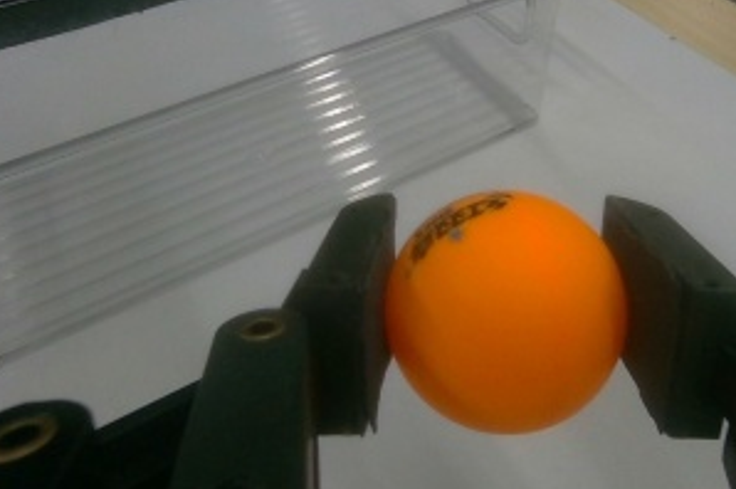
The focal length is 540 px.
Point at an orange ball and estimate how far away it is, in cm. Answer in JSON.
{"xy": [505, 305], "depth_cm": 7.0}
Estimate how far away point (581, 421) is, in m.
0.173
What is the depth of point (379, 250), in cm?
7.5
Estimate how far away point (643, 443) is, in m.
0.169
